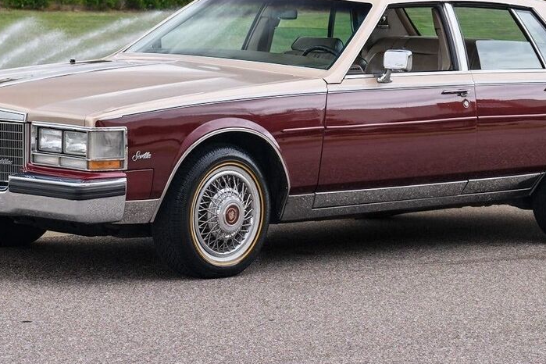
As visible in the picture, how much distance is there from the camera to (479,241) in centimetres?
1066

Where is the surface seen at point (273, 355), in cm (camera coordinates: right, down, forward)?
(0, 77, 707)

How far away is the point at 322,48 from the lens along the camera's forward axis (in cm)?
954

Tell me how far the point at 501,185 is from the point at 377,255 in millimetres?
930

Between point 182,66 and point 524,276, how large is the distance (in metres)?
2.38

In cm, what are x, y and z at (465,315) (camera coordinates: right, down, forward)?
(97, 68, 808)

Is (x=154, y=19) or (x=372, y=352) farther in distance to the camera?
(x=154, y=19)

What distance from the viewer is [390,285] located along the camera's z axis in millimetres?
8907

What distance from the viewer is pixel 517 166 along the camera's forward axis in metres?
10.2

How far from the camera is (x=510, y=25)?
10.5 metres

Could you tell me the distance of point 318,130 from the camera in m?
9.04

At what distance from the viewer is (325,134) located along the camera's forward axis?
907cm

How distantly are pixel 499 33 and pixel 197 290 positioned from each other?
3169mm

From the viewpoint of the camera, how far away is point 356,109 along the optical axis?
9223 millimetres

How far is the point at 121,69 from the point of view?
9354 millimetres

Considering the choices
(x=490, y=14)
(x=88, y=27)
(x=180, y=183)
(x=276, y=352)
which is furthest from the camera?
(x=88, y=27)

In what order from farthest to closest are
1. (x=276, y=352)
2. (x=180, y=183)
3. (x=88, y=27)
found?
(x=88, y=27) → (x=180, y=183) → (x=276, y=352)

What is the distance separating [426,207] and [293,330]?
2476 millimetres

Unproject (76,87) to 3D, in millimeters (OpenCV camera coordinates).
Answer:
(-1079, -518, 8742)

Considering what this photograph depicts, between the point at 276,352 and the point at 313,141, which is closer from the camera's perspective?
the point at 276,352

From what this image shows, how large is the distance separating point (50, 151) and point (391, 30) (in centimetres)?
272

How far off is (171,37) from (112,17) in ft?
107
